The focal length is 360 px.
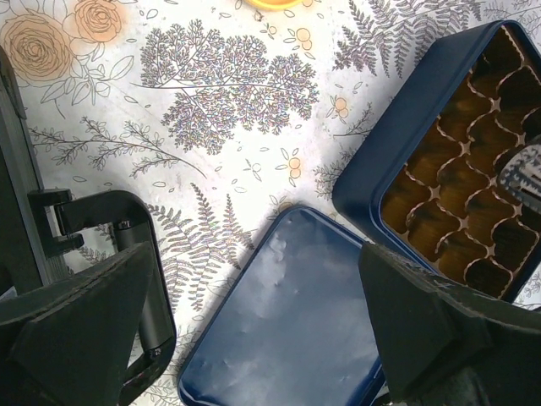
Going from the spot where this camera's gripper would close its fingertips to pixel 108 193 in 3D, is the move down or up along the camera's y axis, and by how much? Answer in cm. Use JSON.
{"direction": "up", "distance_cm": 2.6}

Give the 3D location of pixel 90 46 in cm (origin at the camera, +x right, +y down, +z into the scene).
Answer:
(-11.4, -9.9, 22.7)

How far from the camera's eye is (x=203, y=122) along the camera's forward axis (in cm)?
25.9

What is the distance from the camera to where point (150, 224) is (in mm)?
244

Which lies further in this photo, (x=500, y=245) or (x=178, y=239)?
(x=500, y=245)

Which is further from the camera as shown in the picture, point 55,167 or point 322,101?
point 322,101

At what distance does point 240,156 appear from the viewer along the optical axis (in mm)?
273

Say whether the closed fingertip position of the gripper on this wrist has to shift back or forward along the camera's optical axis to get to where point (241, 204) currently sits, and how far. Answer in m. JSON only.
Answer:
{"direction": "forward", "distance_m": 0.131}

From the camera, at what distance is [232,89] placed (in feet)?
0.86

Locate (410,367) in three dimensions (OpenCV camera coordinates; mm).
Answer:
(39, 45, 100)

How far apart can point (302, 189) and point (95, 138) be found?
15.6cm

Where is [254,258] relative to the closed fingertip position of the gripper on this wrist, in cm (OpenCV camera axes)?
(-0.8, 2.3, 13.7)

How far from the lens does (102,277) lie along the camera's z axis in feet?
0.33

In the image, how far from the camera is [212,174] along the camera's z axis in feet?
0.88

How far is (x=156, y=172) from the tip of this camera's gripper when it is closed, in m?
0.14

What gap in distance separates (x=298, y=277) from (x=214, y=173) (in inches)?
4.48

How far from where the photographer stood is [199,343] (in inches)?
11.10

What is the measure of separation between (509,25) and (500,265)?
20.0 cm

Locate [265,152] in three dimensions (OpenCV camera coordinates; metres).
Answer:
(-0.004, -0.038, 0.279)

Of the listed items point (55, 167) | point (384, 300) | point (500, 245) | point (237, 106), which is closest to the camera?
point (384, 300)

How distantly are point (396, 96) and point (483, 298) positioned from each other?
25.5 cm

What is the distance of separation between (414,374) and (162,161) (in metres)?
0.21

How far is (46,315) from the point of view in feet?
0.24

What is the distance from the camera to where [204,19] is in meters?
0.25

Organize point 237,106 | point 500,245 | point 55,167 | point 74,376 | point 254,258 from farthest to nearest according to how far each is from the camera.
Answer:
point 500,245 > point 254,258 > point 237,106 > point 55,167 > point 74,376

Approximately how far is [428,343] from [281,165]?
20.9 centimetres
